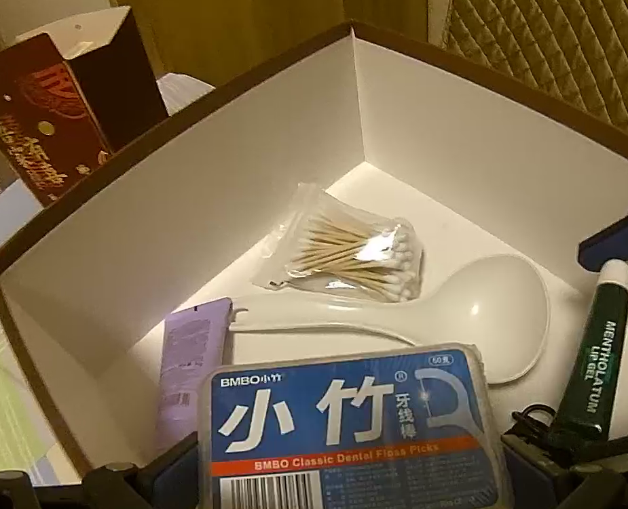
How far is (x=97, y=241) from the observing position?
239 millimetres

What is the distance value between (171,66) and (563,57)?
0.482m

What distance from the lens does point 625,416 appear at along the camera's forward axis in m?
0.220

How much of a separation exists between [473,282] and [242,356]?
0.134 m

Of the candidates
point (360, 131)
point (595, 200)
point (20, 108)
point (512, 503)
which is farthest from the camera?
point (360, 131)

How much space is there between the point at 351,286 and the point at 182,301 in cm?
10.5

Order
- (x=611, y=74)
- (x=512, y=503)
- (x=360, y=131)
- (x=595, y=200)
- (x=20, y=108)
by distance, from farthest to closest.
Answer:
(x=611, y=74) → (x=360, y=131) → (x=20, y=108) → (x=595, y=200) → (x=512, y=503)

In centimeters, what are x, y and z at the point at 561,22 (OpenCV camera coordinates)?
(30.7, -31.0, 54.7)

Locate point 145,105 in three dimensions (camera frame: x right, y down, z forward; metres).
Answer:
(-0.114, -0.103, 0.321)

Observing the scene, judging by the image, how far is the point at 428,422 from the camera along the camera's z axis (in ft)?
0.410

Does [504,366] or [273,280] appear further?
[273,280]

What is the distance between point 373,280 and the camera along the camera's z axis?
0.924ft

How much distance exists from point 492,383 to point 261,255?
0.165 metres

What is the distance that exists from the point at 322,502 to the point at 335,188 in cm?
26.2

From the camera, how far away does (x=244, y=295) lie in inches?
11.87

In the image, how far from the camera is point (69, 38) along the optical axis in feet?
1.000

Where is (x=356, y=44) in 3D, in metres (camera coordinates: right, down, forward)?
(0.023, -0.129, 0.291)

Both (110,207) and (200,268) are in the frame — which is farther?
(200,268)

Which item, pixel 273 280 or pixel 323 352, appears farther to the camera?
pixel 273 280

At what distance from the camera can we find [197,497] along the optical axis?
12.0cm

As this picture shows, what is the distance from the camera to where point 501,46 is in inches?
25.07

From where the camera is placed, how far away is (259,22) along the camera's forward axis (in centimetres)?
56.3

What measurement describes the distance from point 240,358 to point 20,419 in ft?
0.516
